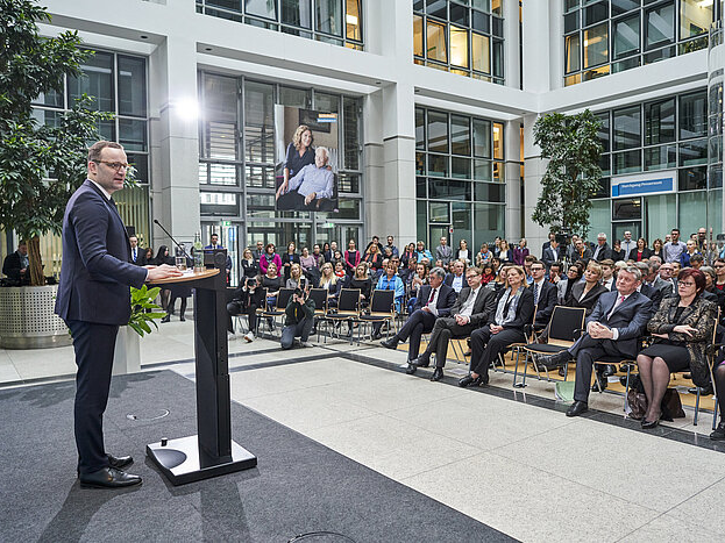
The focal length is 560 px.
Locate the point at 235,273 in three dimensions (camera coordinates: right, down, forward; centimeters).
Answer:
(-368, 7, 1632)

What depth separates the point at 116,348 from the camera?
6756mm

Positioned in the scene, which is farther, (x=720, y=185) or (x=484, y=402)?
(x=720, y=185)

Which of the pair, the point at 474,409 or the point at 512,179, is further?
the point at 512,179

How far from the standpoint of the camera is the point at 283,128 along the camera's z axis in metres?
17.0

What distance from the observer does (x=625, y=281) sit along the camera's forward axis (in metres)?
5.82

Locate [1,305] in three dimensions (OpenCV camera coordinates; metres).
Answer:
(-6.03, 0.56, 9.43)

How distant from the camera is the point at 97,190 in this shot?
3.39 meters

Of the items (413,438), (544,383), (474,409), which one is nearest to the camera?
(413,438)

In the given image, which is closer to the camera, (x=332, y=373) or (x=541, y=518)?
(x=541, y=518)

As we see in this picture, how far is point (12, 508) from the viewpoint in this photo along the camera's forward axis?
3224 millimetres

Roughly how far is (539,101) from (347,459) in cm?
2055

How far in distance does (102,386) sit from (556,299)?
575cm

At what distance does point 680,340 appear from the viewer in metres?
5.21

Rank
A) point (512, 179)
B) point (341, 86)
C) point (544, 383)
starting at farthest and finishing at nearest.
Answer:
point (512, 179), point (341, 86), point (544, 383)

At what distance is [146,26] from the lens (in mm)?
13523

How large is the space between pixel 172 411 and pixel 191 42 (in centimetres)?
1167

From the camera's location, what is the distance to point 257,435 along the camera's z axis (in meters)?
4.60

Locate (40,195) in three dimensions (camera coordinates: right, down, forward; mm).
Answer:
(-5357, -1257, 9367)

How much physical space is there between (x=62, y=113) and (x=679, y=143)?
61.7 ft

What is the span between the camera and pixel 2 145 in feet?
28.8

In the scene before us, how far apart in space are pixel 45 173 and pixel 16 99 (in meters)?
1.44

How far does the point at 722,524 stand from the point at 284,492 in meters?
2.47
